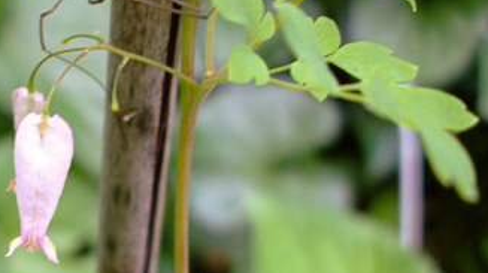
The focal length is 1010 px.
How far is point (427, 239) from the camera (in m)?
0.502
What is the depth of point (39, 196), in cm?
12.0
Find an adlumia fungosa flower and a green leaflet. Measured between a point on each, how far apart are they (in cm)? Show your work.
Adlumia fungosa flower: at (41, 178), depth ≈ 11.9 cm
Green leaflet: at (430, 127), depth ≈ 10.7 cm
Difference in the image plane ≈ 4.4 cm
Depth difference = 11.9 - 10.7 = 1.2 cm
Distance = sqrt(difference in the image plane^2 + depth difference^2) = sqrt(4.4^2 + 1.2^2) = 4.6 cm
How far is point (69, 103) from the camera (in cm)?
34.0
